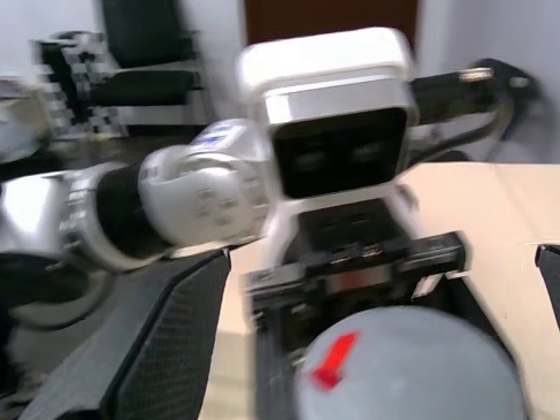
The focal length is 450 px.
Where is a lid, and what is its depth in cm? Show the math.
Position in the image: (408, 410)
Opposite edges: (293, 404), (524, 404)
Size in the image = 524 - 293 = 231 px
Physical size: about 4.4 cm
Depth = focal length * physical size / size in the image = 450 * 4.4 / 231 = 8.6 cm
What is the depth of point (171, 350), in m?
0.070
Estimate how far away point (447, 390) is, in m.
0.083
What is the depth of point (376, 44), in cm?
12.8
